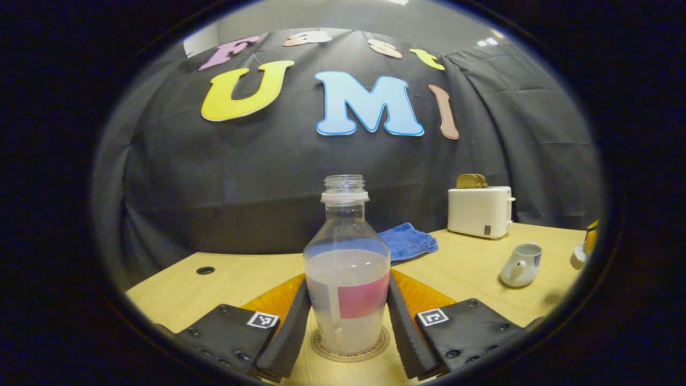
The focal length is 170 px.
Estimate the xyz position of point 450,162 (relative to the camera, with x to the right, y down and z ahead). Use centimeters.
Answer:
(42.1, -15.0, 56.8)

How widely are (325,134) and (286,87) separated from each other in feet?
0.852

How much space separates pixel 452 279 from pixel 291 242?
1.378 ft

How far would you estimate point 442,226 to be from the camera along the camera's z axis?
563 millimetres

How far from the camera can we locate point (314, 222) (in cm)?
47.2

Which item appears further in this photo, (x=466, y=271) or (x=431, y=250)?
(x=431, y=250)

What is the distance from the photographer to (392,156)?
51.4 cm

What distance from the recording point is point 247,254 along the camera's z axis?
0.441m

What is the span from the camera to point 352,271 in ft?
0.303

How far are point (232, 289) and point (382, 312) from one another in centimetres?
30.3

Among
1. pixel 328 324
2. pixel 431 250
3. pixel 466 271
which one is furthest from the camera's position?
pixel 431 250

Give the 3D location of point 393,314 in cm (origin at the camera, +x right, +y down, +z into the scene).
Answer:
(3.3, 9.0, 8.4)

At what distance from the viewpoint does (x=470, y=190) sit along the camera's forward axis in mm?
434

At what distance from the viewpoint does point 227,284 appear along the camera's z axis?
253mm

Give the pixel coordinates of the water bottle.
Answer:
(347, 279)

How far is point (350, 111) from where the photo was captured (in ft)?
1.602

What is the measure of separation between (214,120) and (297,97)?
30.0cm
